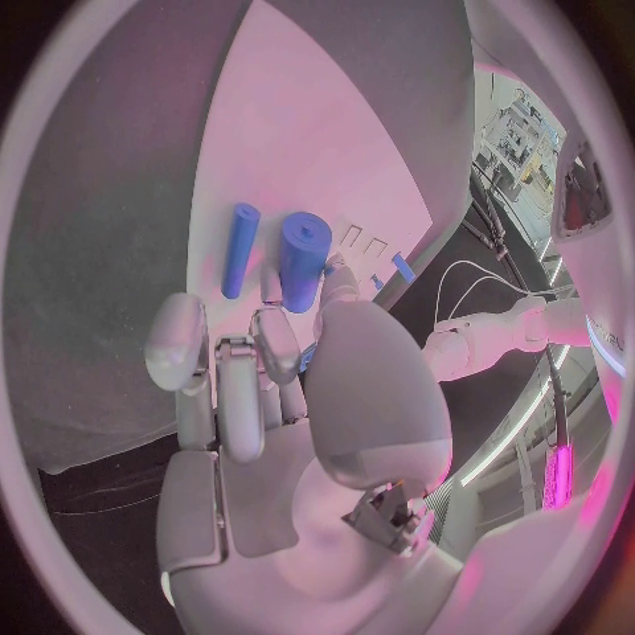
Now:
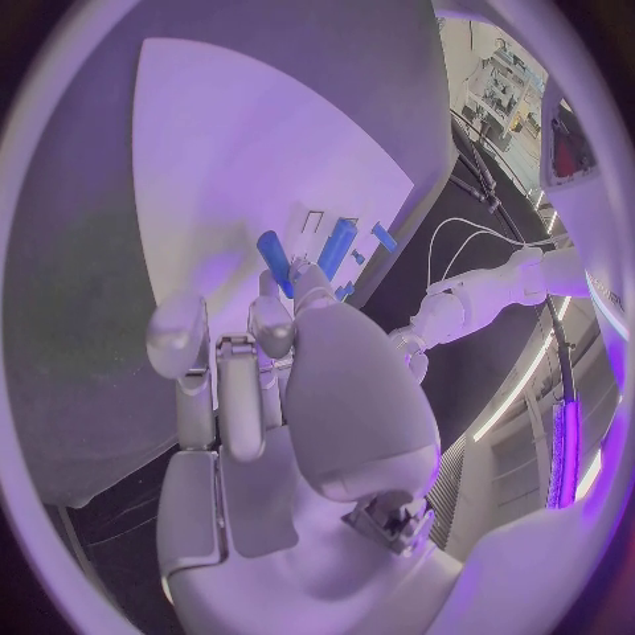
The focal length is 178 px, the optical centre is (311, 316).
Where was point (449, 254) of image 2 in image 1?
[455, 296]
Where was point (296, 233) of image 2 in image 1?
[336, 242]
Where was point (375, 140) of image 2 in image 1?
[410, 173]
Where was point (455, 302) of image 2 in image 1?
[461, 341]
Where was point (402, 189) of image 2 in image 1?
[422, 224]
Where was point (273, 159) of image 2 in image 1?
[332, 165]
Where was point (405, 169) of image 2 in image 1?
[428, 206]
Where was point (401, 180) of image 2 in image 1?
[422, 215]
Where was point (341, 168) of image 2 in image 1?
[381, 192]
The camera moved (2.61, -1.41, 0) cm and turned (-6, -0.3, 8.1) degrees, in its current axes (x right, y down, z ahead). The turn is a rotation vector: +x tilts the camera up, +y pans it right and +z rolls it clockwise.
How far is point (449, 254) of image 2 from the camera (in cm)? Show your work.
In image 1: (455, 296)
Lens distortion: too large to triangulate
Depth ≈ 57.5 cm
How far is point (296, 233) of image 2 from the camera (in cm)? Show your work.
In image 1: (336, 242)
Lens distortion: too large to triangulate
Depth ≈ 14.7 cm
